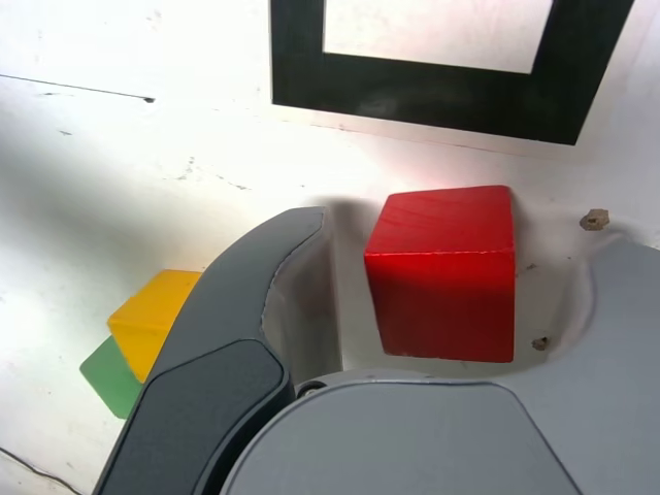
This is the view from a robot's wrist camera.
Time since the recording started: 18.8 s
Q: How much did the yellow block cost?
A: I can't tell its price from the photo.
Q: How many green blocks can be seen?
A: There is one green block, partly hidden.
Q: Range to the small red solid cube at (x=442, y=271)? Write numbers in words.
A: Eleven centimetres.
Q: How long would the small red solid cube at (x=442, y=271) be if I held it up to a ruler? Write numbers in words.
A: Five centimetres.
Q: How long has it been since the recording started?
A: 18.8 s
Q: is the small red solid cube at (x=442, y=271) over 7 centimetres wide
A: No.
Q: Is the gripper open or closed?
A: The gripper is open.
